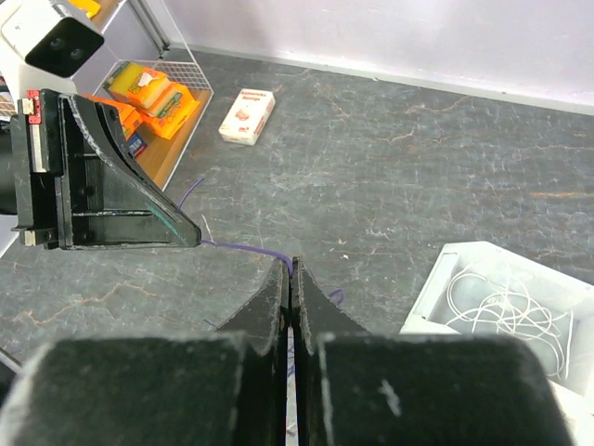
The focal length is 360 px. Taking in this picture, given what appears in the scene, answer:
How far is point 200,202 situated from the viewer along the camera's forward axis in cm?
63.0

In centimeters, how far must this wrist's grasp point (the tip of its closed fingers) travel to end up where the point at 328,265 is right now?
38.2

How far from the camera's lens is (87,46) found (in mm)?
247

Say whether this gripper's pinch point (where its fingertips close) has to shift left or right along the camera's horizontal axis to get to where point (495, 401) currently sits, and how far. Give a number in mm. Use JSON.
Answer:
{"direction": "right", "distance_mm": 19}

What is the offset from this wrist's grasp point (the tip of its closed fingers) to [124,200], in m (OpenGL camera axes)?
(-0.113, 0.034, -0.095)

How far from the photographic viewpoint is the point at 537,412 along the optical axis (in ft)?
0.099

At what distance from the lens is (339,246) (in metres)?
0.536

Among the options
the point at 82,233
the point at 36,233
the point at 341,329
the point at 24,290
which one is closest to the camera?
the point at 341,329

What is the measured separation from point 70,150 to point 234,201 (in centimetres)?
38.9

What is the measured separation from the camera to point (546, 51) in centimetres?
53.2

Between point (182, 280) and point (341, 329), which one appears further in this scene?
point (182, 280)

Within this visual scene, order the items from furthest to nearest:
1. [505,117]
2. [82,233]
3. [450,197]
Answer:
[505,117] → [450,197] → [82,233]

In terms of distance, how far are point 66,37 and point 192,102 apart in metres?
0.514

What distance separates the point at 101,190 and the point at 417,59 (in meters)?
0.591

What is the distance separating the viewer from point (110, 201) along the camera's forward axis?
0.245 m

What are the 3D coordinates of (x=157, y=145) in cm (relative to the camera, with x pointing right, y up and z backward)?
(-26.8, 15.2, -70.2)

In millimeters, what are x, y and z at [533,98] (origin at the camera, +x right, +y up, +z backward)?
(387, 204, -584)

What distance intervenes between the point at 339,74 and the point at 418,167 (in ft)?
0.870

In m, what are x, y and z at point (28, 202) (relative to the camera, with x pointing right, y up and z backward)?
(-0.164, 0.013, -0.220)

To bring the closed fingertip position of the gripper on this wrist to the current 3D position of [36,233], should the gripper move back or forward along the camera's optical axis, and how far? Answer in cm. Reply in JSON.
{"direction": "forward", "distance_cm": 6.9}

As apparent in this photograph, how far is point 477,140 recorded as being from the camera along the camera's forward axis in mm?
569

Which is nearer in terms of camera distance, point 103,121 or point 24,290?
point 103,121

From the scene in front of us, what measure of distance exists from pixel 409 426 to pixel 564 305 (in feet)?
1.599

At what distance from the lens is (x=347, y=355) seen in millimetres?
33

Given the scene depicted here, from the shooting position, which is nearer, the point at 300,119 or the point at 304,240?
the point at 304,240

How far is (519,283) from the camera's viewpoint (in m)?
0.427

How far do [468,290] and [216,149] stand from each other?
0.484 metres
